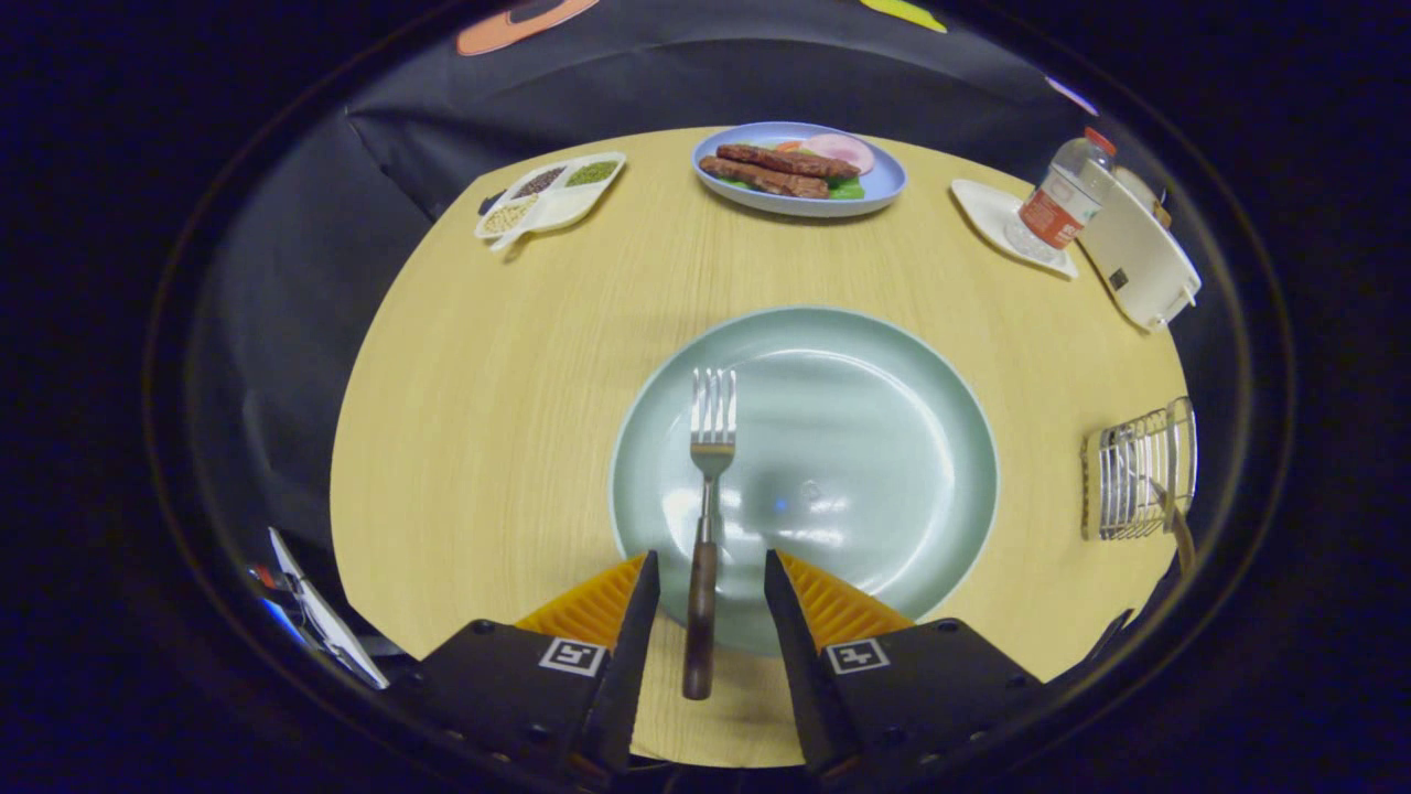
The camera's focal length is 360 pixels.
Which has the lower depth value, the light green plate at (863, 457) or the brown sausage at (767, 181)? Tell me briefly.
The light green plate is nearer.
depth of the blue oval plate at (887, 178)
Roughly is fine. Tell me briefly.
Somewhere near 25 cm.
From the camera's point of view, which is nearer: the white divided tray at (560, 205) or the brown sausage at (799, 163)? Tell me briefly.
The brown sausage is the nearer one.
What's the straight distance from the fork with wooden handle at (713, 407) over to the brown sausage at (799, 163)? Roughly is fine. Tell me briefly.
It's about 26 cm.
